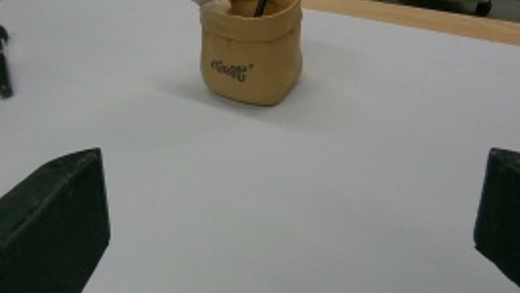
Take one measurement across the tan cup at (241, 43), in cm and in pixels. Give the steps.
Actual size ≈ 7.5 cm
Edge pixels: (202, 43), (299, 43)
Size in the image = 299 − 202 = 97 px
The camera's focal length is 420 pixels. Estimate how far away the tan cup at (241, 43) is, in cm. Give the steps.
Distance from the camera = focal length × actual size / size in the image = 420 × 7.5 / 97 = 32.5 cm
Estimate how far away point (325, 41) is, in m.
0.41
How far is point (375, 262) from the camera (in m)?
0.23
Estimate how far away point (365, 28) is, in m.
0.43
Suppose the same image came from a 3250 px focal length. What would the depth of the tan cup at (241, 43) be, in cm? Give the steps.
Distance from the camera = focal length × actual size / size in the image = 3250 × 7.5 / 97 = 251.3 cm
